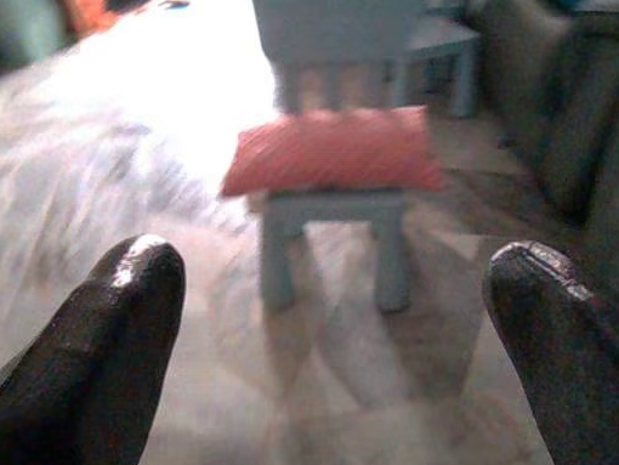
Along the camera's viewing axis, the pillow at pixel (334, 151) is 97.6 cm out.
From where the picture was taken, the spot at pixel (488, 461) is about 88.0 cm away.
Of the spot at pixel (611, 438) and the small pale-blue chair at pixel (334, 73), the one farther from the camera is the small pale-blue chair at pixel (334, 73).
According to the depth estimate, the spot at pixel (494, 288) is 9.9 cm from the camera.
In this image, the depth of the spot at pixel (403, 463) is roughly 88.7 cm.
